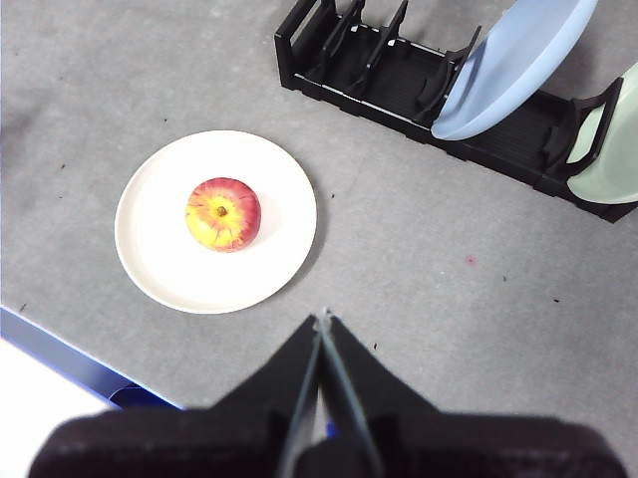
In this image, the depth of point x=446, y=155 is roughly 50.6 centimetres.
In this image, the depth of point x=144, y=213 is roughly 46.6 centimetres.
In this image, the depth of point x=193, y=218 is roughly 40.8 centimetres.
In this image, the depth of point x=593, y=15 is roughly 57.9 centimetres.
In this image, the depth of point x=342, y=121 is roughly 52.1 centimetres.
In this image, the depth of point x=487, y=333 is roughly 43.7 centimetres.
